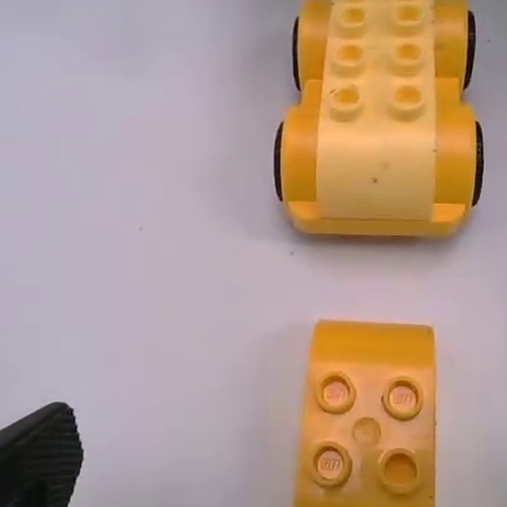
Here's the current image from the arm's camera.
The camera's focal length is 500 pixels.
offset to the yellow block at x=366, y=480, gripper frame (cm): 1.0 right / 2.2 down / 0.6 forward
